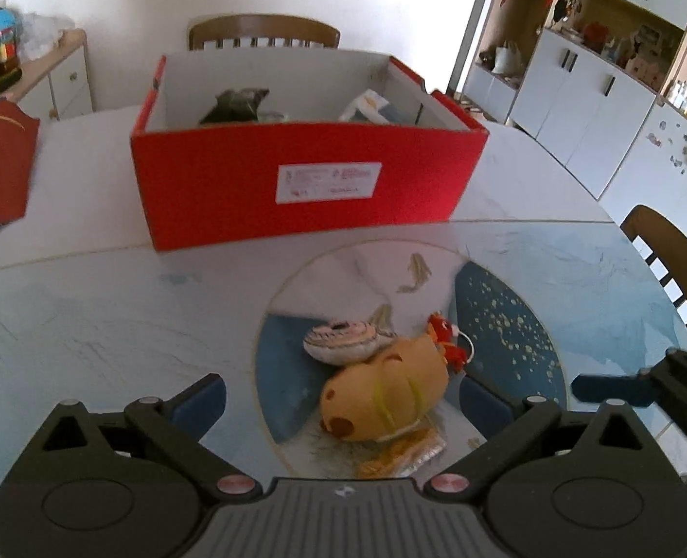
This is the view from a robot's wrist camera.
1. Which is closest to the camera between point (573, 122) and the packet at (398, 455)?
The packet at (398, 455).
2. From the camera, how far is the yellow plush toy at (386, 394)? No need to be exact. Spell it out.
One hundred eighty-one millimetres.
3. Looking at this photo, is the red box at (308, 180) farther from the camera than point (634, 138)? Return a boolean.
False
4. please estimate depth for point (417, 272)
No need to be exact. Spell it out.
Three hundred five millimetres.
